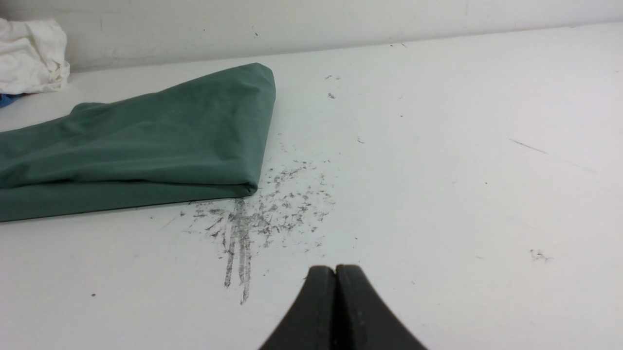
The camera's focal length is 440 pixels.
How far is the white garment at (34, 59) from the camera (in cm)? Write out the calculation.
True size: about 11.0 cm
Edge pixels: (34, 20), (34, 92)
Size in pixels = 92 - 20 = 72 px
Depth = focal length * true size / size in pixels = 440 * 11.0 / 72 = 67.2 cm
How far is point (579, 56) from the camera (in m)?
0.594
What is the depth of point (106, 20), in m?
0.741
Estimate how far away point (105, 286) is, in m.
0.322
